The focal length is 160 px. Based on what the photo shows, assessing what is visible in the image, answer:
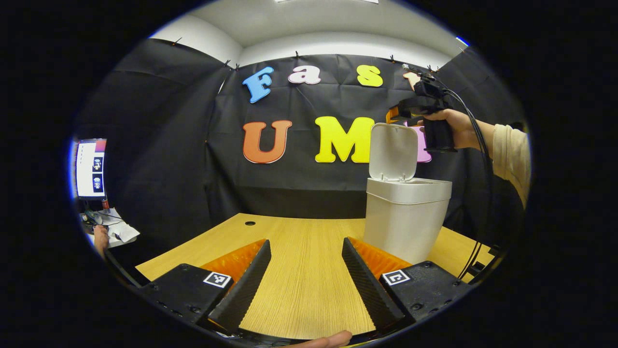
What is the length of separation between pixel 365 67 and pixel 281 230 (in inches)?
46.83

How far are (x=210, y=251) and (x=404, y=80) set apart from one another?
1.451m

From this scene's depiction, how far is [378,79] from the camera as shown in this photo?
2.375 feet

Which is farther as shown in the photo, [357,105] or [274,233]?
[357,105]

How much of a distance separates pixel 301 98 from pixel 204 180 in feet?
2.570

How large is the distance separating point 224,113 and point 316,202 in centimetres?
81.3

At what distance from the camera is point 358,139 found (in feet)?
2.435

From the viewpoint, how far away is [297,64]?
757 millimetres

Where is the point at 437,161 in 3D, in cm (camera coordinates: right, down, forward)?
(76.4, -10.9, 65.4)

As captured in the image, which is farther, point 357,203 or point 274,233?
point 357,203

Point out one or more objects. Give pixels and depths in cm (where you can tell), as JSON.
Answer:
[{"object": "screen", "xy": [90, 168]}, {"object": "wooden table", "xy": [299, 285], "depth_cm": 26.6}, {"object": "white bin", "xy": [405, 220], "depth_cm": 23.9}]

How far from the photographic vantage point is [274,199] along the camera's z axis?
0.776 metres

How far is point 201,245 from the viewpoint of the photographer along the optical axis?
368mm

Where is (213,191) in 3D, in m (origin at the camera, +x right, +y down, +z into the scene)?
(-0.551, 0.091, 0.795)

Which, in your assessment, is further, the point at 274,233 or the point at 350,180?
the point at 350,180

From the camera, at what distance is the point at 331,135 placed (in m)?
0.758

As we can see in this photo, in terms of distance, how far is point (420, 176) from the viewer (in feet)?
2.222

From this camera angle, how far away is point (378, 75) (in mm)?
718
